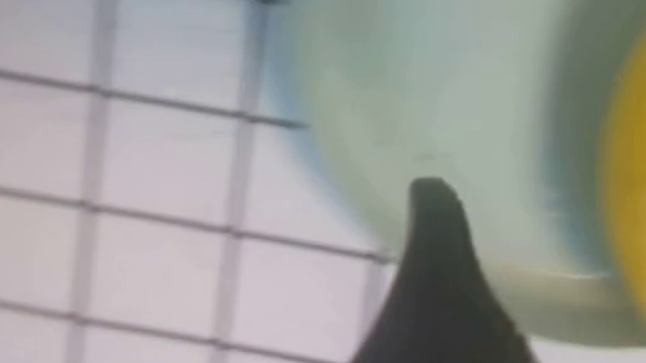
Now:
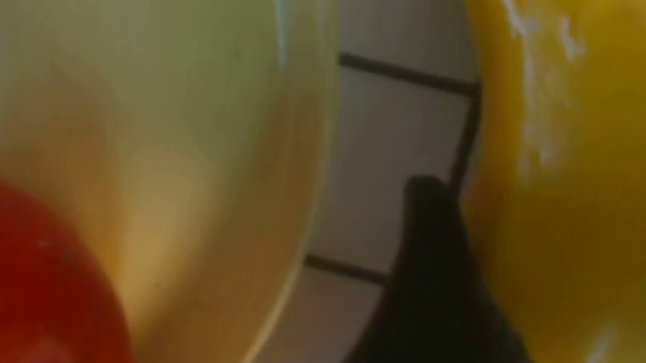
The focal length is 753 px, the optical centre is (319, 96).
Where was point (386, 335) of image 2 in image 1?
on the gripper
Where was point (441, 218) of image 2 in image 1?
on the gripper
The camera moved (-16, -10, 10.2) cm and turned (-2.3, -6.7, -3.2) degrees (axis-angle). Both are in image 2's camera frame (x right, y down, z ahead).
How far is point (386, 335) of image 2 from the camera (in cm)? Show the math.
Same point in image 1: it moves with the camera, so can't triangulate
Depth by eye ≈ 6.9 cm
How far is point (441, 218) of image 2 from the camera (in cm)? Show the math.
Same point in image 1: it moves with the camera, so can't triangulate
Depth by eye ≈ 10.0 cm
